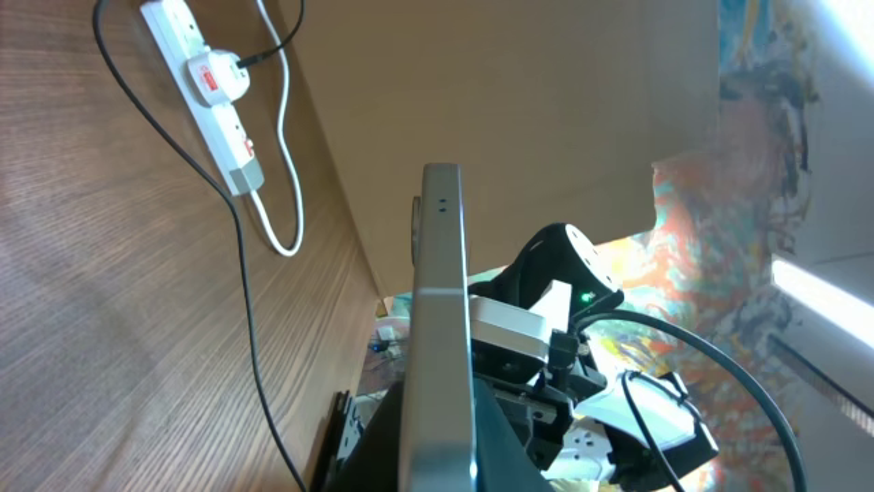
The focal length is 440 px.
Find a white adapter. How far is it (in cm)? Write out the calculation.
Pixel: (210, 79)
Endpoints: (187, 103), (246, 74)
Size in the image = sqrt((246 - 187)**2 + (103 - 74)**2) = 66 px
Physical size ~ 6.6 cm
Distance = focal length * physical size / size in the image = 440 * 6.6 / 66 = 44.0 cm
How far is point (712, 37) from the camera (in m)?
0.827
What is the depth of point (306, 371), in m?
0.588
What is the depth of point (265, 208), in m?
0.574
